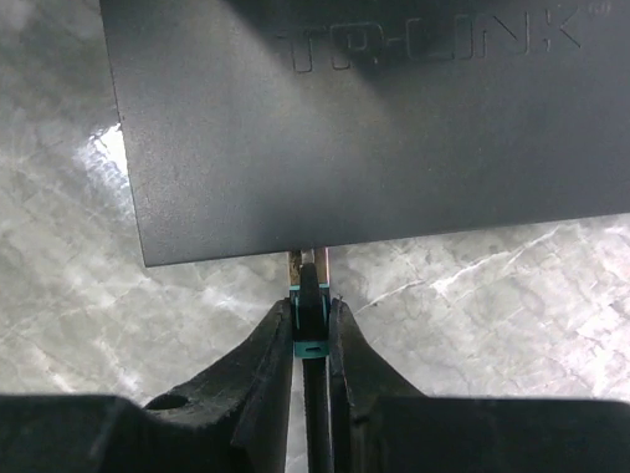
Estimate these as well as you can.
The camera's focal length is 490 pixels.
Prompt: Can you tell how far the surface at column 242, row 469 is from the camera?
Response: That's 65 millimeters.

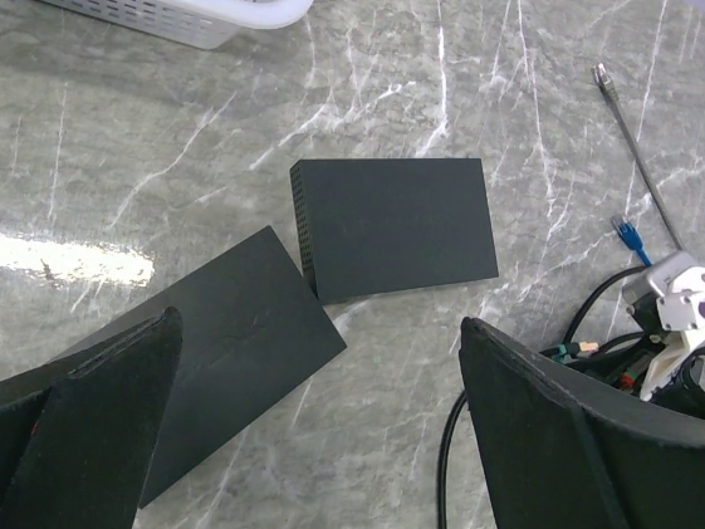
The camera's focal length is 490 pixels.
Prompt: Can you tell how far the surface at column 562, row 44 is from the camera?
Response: That's 506 millimeters.

